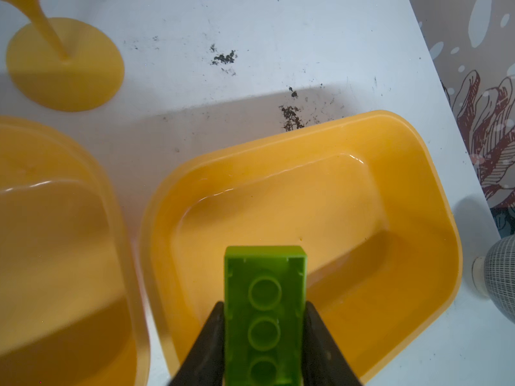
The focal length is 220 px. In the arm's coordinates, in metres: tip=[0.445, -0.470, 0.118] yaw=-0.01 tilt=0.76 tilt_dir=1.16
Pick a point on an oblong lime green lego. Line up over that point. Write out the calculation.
Oblong lime green lego: at (264, 267)
Going straight down, the gripper lands at: (260, 313)
Error right in the picture ≈ -0.005 m
Error up in the picture ≈ 0.019 m
Picture right, in the arm's axes = (cos(yaw), sin(yaw)) = (cos(-0.01), sin(-0.01)) = (1.000, -0.010)
Picture up, in the arm's axes = (-sin(yaw), cos(yaw)) = (0.010, 1.000)
Move = error right × picture right + error up × picture up = -0.005 × (1.000, -0.010) + 0.019 × (0.010, 1.000) = (-0.005, 0.019) m
Target = tip + move = (0.445, -0.470) + (-0.005, 0.019) = (0.440, -0.451) m
Length of the move = √((-0.005)² + 0.019²) = 0.01965 m
Lined up to begin with (within 0.02 m)? 0.01965 < 0.02, so yes
